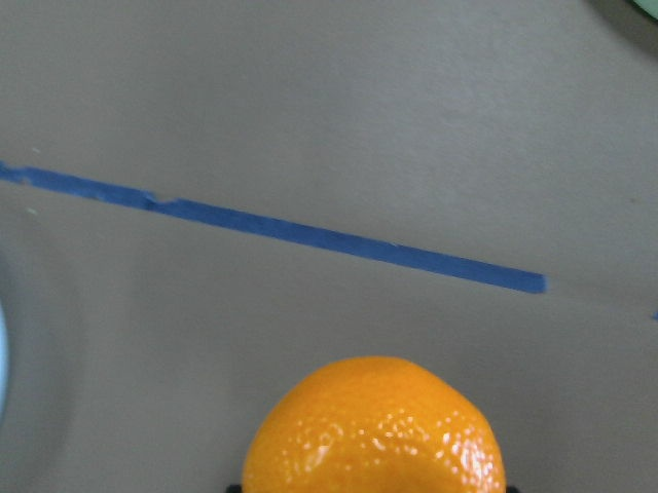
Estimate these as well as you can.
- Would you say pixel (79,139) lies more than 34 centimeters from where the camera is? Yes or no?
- No
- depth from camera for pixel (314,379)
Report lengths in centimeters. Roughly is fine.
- The camera is 17 centimeters from pixel (314,379).
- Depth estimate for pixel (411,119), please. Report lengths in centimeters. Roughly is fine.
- Maybe 25 centimeters.
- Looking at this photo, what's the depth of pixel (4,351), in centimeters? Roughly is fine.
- Looks like 22 centimeters.
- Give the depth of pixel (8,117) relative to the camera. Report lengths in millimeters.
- I'd say 247 millimeters.
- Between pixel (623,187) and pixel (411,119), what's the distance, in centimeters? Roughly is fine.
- That's roughly 11 centimeters.
